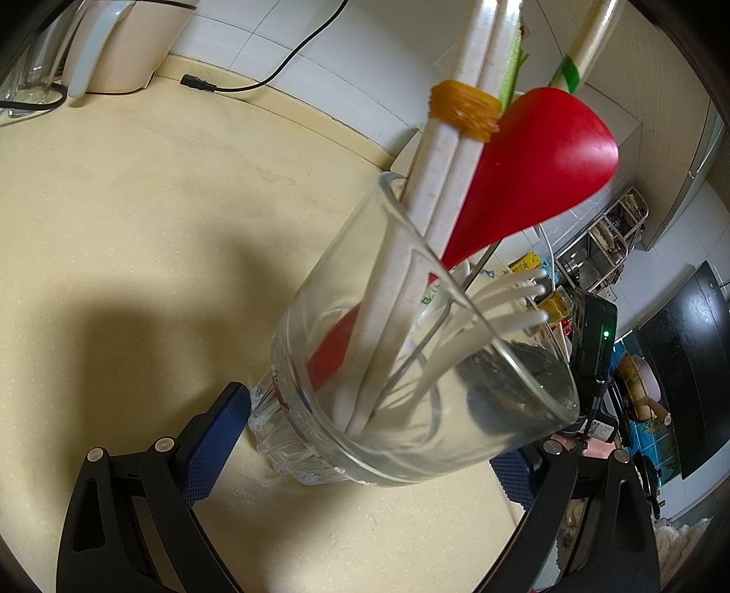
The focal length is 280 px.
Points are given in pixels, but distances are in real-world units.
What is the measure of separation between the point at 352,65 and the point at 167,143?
396 millimetres

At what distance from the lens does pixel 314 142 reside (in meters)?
0.428

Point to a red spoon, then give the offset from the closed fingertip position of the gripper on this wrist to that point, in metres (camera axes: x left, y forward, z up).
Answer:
[542,168], offset (-0.034, -0.092, 0.060)

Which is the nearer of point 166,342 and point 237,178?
point 166,342

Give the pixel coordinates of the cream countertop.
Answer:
(136, 227)

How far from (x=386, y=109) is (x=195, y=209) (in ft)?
1.675

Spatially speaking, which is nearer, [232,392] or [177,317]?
[232,392]

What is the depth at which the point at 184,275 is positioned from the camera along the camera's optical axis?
0.136 metres

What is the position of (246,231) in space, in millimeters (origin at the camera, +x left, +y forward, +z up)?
(82, 190, 56)

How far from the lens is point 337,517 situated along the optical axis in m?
0.106

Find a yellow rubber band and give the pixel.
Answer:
[463,109]

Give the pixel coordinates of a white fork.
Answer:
[518, 321]

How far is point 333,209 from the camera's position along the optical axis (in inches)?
11.96

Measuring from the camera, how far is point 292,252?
212 mm

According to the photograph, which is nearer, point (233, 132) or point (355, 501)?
point (355, 501)

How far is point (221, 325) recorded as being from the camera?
136 mm

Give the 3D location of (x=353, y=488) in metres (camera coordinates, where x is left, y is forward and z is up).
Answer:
(0.002, 0.122, -0.092)

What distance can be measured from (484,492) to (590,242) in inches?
40.23

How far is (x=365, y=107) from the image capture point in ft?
1.558

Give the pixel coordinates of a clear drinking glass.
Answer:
(402, 365)

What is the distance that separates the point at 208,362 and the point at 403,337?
10.7 centimetres

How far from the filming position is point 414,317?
49 millimetres
